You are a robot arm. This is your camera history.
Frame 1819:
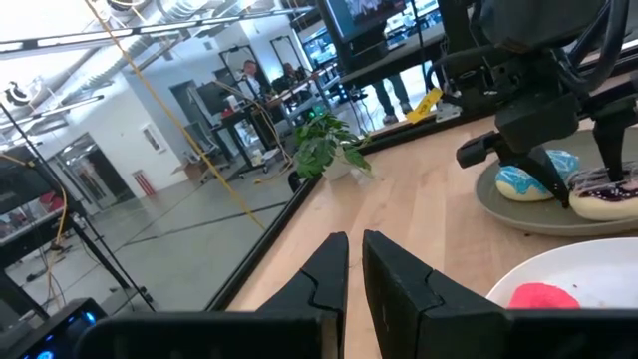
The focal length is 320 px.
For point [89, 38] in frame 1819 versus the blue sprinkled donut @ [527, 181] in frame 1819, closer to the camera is the blue sprinkled donut @ [527, 181] in frame 1819.
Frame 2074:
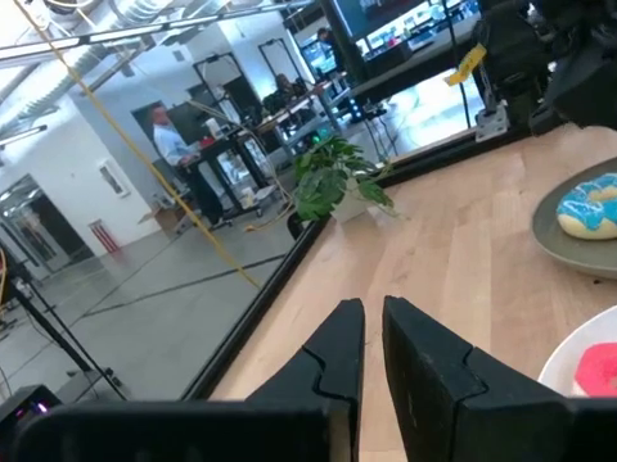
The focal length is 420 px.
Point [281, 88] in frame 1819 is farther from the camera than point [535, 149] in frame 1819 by four hundred fourteen centimetres.
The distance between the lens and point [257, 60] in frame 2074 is four hundred seventy-four centimetres.
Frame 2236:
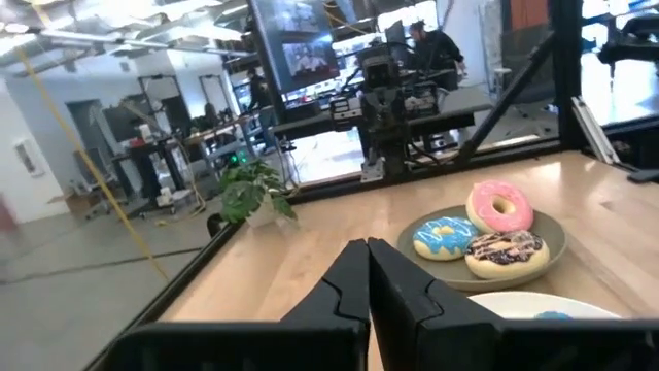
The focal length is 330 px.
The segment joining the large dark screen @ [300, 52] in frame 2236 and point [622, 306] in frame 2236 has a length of one hundred twenty-seven centimetres.
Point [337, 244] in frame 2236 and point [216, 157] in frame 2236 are three hundred seventy-eight centimetres apart.
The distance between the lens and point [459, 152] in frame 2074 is seventy centimetres.
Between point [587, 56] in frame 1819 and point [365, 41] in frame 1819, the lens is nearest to point [587, 56] in frame 1819.
